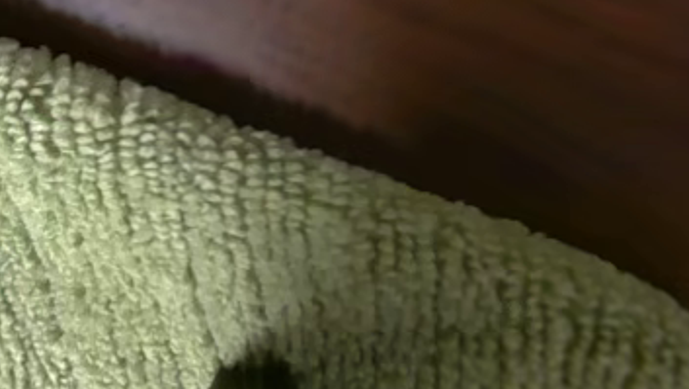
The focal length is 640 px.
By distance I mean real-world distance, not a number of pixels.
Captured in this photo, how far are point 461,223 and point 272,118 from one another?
2.7cm

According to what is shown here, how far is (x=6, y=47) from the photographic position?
7.5 cm

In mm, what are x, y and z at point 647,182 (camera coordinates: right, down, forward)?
(37, -2, 85)

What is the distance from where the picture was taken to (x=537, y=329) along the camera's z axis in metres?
0.086

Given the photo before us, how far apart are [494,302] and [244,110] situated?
1.58 inches

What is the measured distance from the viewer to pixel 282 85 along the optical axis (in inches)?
3.17

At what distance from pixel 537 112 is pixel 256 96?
0.035 metres

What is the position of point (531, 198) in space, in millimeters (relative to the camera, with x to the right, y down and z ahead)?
(23, 0, 85)

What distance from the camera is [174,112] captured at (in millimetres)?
77

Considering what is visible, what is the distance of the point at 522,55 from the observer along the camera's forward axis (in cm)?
7.9

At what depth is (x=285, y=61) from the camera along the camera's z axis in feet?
0.261

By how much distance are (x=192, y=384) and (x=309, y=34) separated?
5.3 centimetres

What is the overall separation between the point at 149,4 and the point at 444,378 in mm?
63

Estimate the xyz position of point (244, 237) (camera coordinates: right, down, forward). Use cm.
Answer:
(-1.3, 0.6, 8.1)

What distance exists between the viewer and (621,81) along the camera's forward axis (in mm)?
81

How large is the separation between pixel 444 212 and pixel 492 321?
16 mm

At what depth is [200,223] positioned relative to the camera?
80mm

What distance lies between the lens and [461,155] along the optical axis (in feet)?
0.273
